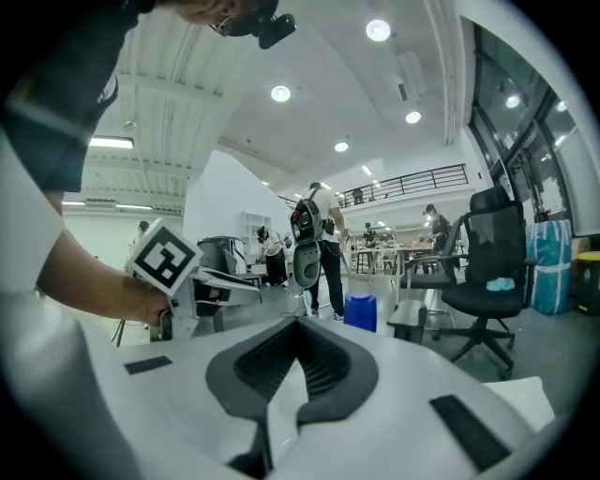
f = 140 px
closer to camera: the surface at [257, 184] or the surface at [392, 198]?
1: the surface at [257, 184] 2: the surface at [392, 198]
1
Which one is deeper in the image, the surface at [276, 142] or the surface at [201, 180]?
1: the surface at [276, 142] 2: the surface at [201, 180]
1
Is the surface at [417, 187] or is the surface at [197, 273] the farther one from the camera?
1: the surface at [417, 187] 2: the surface at [197, 273]
1
Depth estimate for the surface at [244, 145], please.
1: 6.59 m 2: 4.54 m
2
What's the 3D distance the surface at [244, 145] to the surface at [257, 184]?
1: 1.52 m 2: 5.89 m 3: 2.39 m 4: 3.75 m
3
